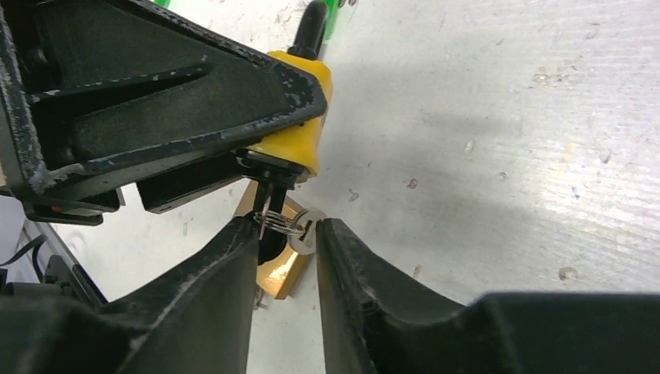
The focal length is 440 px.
At what distance from the camera does the spot at (x=611, y=114) appear? [m] Round it. Digits only. -> 0.17
depth of the spot at (x=40, y=262)
[m] Round it. Digits only. -> 0.57
Give the depth of the spot at (x=178, y=229) relative to the camera. [m] Round it. Digits only. -> 0.36
Estimate depth: the spot at (x=433, y=218). [m] Round it. Digits only. -> 0.21
depth from camera for the spot at (x=526, y=121)
[m] Round it. Digits only. -> 0.19
Estimate the true distance between the spot at (x=640, y=56) and the spot at (x=21, y=263). [m] Round it. Digits only. -> 0.76
Can you tell how far the spot at (x=640, y=56) is from the camera? [m] Round it. Digits only. -> 0.17
